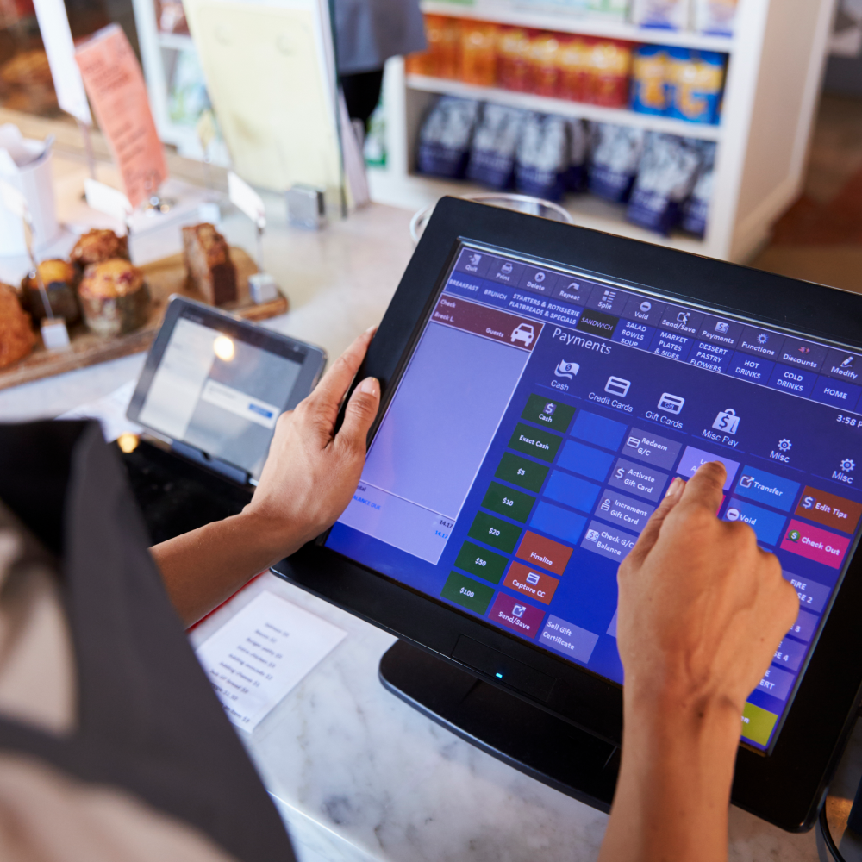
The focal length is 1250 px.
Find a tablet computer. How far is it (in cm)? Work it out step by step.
Position in the image: (221, 386)
Edges: (139, 383), (309, 391)
Span in pixels = √((309 − 139)² + (391 − 383)²) = 170 px
True span ≈ 16.5 cm
Depth = focal length × true span / span in pixels = 1250 × 16.5 / 170 = 121.3 cm
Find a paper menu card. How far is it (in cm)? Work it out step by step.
Position in the image: (123, 110)
Edges: (99, 31), (149, 195)
Span in pixels = √((149 − 99)² + (195 − 31)²) = 171 px
True span ≈ 21.0 cm
Depth = focal length × true span / span in pixels = 1250 × 21.0 / 171 = 153.5 cm
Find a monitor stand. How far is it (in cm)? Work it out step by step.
Position in the image: (503, 725)
Edges: (383, 658), (614, 785)
Span in pixels = √((614 − 383)² + (785 − 658)²) = 264 px
True span ≈ 21.2 cm
Depth = focal length × true span / span in pixels = 1250 × 21.2 / 264 = 100.4 cm
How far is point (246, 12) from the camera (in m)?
1.533
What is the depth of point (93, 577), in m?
0.691
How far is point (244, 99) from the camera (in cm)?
162.0
